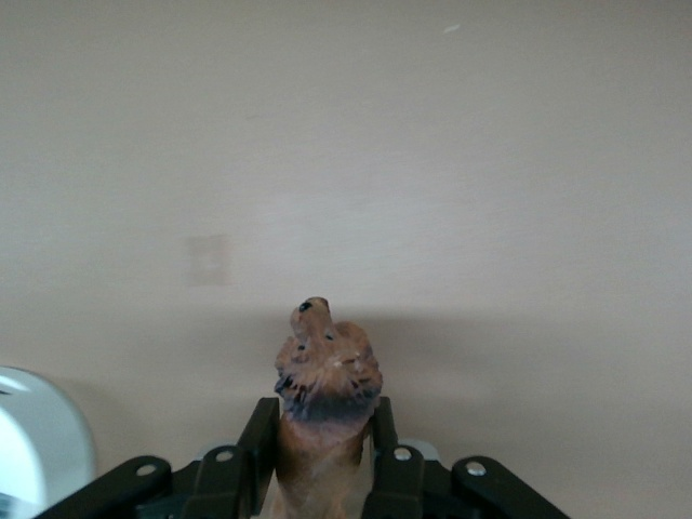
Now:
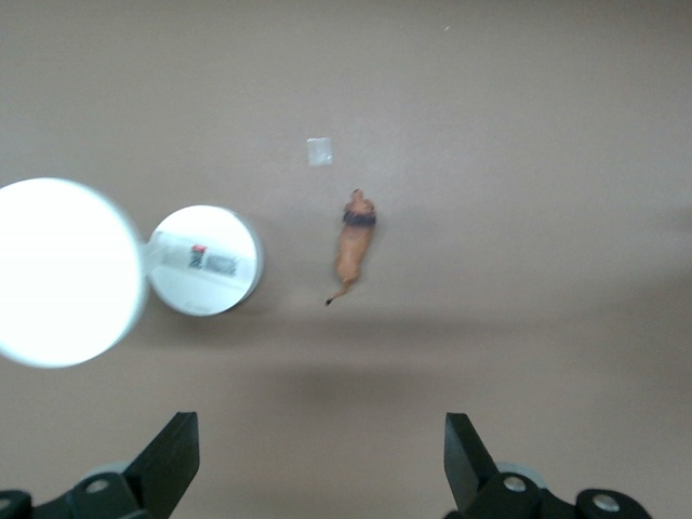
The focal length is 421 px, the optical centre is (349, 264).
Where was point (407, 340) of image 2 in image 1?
out of view
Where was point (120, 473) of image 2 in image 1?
on the gripper
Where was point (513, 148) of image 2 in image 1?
[590, 258]
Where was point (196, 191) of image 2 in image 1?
out of view
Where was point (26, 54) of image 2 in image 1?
out of view
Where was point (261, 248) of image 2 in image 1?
[81, 454]
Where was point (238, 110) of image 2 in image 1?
[54, 182]
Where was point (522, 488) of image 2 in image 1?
on the gripper
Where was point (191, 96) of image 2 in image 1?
out of view
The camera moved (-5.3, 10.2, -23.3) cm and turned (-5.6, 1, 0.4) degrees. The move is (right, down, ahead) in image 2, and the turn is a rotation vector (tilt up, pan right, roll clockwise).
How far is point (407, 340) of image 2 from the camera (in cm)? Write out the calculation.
Match in image 1: out of view, so can't triangulate
Estimated depth ≈ 48.2 cm
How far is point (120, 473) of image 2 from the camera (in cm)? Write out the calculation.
Match in image 1: it moves with the camera, so can't triangulate
Estimated depth ≈ 11.4 cm
